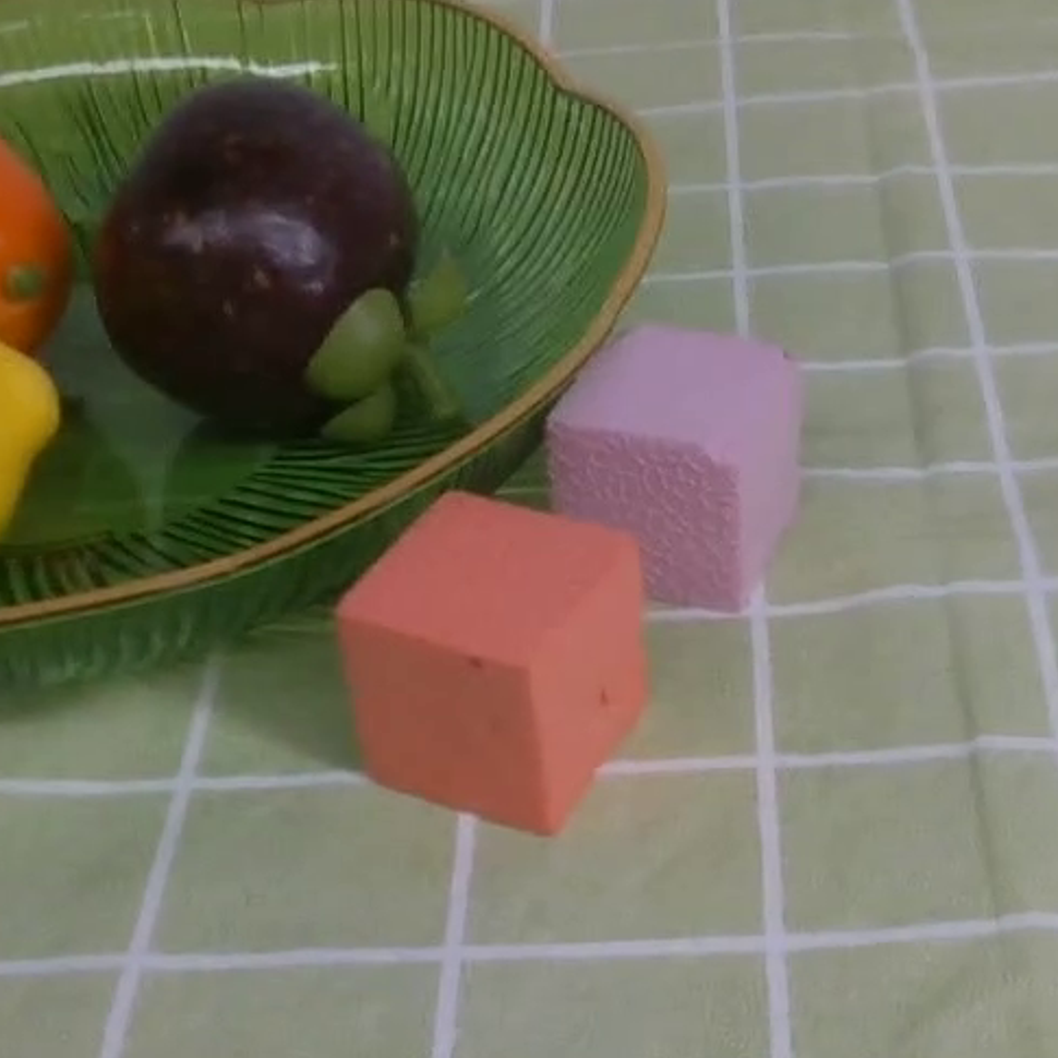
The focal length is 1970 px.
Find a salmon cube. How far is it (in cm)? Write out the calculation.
Location: (496, 611)
Opposite edges: (453, 808), (527, 510)
Apparent span = √((527 − 453)² + (808 − 510)²) = 307 px
Real span ≈ 5.0 cm
Distance from the camera = focal length × real span ÷ apparent span = 1970 × 5.0 ÷ 307 = 32.1 cm
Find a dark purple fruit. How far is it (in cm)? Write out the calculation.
Location: (262, 306)
Opposite edges: (263, 435), (298, 84)
Apparent span = √((298 − 263)² + (435 − 84)²) = 353 px
Real span ≈ 6.6 cm
Distance from the camera = focal length × real span ÷ apparent span = 1970 × 6.6 ÷ 353 = 36.8 cm
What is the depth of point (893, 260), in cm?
44.5
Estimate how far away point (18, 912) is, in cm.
31.3
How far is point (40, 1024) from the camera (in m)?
0.296
